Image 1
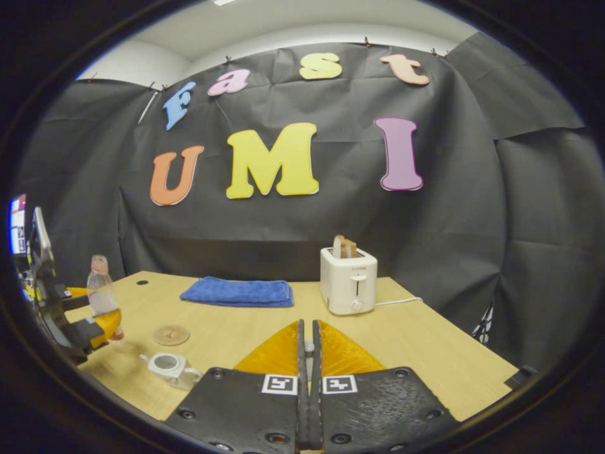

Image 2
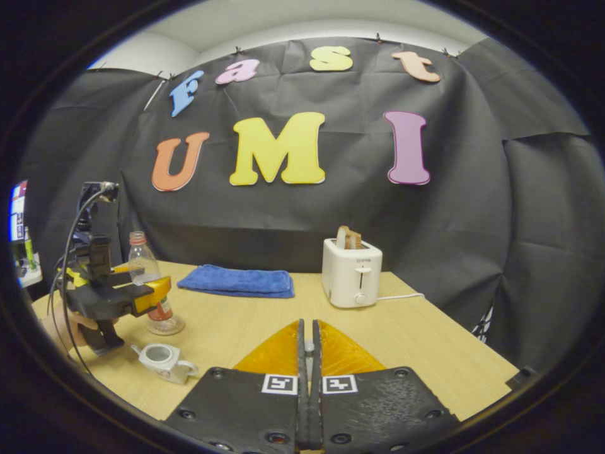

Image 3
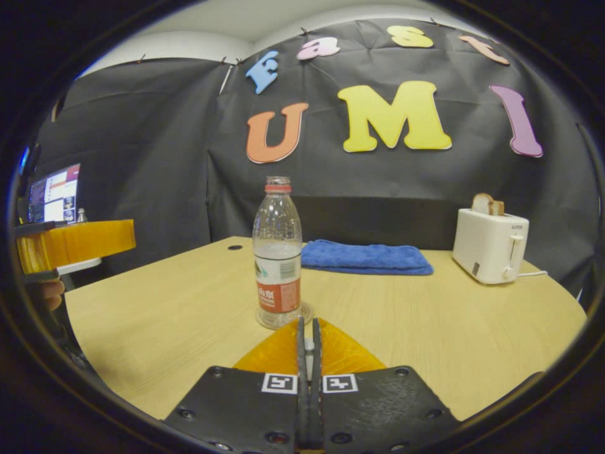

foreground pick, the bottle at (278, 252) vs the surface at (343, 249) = the bottle at (278, 252)
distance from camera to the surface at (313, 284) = 419 millimeters
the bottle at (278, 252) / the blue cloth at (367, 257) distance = 333 millimeters
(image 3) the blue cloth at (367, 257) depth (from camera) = 500 millimeters
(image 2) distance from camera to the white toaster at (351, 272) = 438 millimeters
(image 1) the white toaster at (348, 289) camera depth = 449 millimeters
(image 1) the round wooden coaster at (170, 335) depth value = 333 millimeters
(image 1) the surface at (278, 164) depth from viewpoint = 710 millimeters
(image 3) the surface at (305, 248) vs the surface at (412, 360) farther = the surface at (305, 248)
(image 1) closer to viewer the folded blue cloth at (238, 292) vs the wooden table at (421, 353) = the wooden table
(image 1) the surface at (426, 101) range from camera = 540 millimeters
